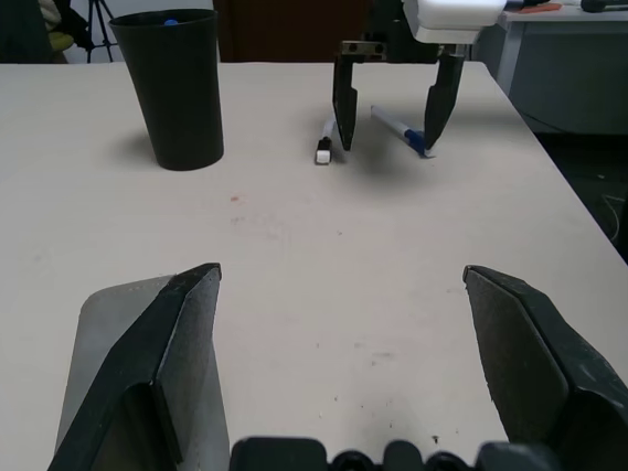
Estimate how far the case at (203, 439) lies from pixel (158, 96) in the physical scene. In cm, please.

Approximately 25.4 centimeters.

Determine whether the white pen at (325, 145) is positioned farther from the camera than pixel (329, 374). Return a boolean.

true

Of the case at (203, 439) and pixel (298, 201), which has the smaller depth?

The case at (203, 439), by the look of it.

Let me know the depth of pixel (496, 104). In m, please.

Pixel (496, 104) sits about 0.463 meters away.

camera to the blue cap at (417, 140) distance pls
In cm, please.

37.1 centimeters or so.

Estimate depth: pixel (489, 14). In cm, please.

The camera is 24.9 centimeters from pixel (489, 14).

